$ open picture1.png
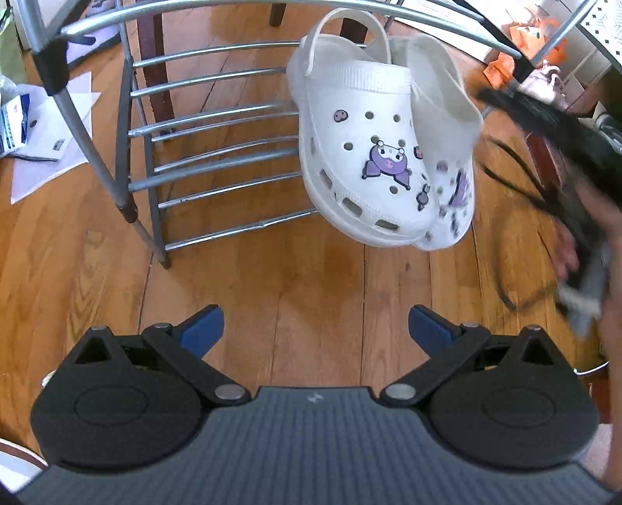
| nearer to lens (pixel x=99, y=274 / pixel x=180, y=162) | pixel x=99, y=274 |
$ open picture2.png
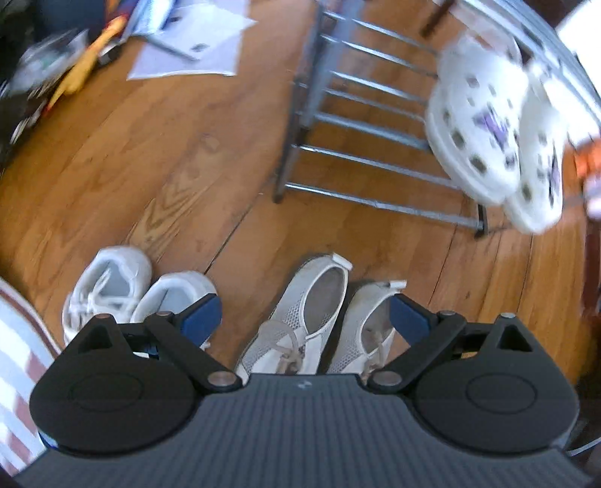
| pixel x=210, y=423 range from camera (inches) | 1.8 |
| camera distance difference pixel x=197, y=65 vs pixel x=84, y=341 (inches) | 15.5 |
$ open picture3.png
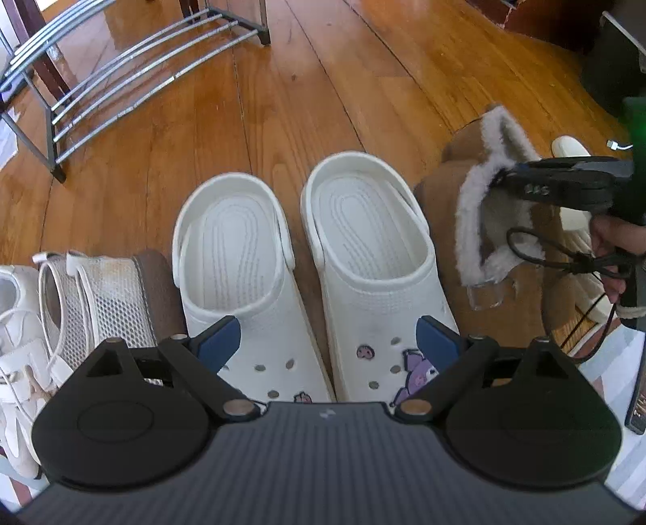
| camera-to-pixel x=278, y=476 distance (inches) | 1.6 |
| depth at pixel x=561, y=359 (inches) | 2.8 |
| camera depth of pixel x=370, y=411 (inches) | 2.4 |
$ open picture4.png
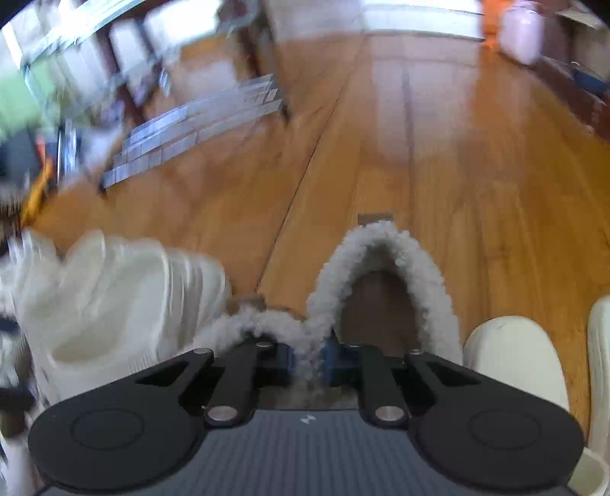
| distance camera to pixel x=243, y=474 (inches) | 1.6 |
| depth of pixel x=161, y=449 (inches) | 1.7 |
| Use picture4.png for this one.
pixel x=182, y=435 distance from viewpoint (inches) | 1.9 |
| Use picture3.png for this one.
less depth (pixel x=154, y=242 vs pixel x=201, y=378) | pixel x=201, y=378 |
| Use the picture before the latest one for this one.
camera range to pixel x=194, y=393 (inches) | 2.6 |
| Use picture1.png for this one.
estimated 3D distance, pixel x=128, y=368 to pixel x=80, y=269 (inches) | 18.5 |
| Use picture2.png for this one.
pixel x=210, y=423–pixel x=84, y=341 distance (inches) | 2.4 |
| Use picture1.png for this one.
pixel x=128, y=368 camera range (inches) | 2.4 |
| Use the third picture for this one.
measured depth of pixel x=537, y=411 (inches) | 2.0 |
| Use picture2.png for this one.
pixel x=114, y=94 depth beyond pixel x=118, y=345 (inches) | 13.6 |
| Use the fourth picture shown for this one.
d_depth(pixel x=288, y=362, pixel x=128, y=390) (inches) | 1.3 |
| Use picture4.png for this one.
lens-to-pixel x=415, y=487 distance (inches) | 1.3 |
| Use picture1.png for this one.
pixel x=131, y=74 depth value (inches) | 10.5 |
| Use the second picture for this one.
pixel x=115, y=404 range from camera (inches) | 1.7 |
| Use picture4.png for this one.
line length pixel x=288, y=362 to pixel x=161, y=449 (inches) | 2.1 |
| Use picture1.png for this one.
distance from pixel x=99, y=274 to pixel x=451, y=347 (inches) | 19.8 |
